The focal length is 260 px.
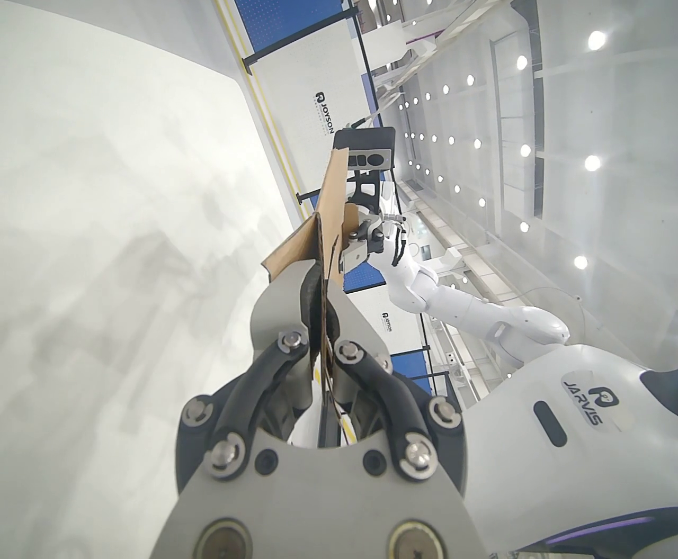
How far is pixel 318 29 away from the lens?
7.319 feet

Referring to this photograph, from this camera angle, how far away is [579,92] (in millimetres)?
2724

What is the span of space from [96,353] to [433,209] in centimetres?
709.1

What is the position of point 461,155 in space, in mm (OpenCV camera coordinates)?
(3038, -2827, 5457)

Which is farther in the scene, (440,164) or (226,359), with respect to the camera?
(440,164)

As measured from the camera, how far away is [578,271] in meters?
3.578

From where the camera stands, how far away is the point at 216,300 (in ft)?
1.067

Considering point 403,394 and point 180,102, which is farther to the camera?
point 180,102

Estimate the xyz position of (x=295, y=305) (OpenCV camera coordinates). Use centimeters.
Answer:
(-1.2, 0.9, 10.5)

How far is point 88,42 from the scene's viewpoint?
205mm

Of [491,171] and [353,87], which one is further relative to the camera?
[491,171]

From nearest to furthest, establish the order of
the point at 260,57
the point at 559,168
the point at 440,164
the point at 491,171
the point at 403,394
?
the point at 403,394 → the point at 260,57 → the point at 559,168 → the point at 491,171 → the point at 440,164

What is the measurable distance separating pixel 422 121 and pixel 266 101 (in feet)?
15.820

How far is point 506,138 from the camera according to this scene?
13.592 feet

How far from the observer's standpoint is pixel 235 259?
394 mm

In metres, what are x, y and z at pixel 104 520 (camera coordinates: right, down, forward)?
(-0.145, 0.156, 0.147)

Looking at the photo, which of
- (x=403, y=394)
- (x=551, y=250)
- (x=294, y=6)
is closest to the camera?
(x=403, y=394)

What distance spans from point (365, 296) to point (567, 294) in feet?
10.655

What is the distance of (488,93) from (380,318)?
433.0 cm

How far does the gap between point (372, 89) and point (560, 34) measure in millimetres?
2604

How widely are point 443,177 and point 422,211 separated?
103.8 cm

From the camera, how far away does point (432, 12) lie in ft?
12.028

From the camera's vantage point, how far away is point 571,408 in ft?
1.074
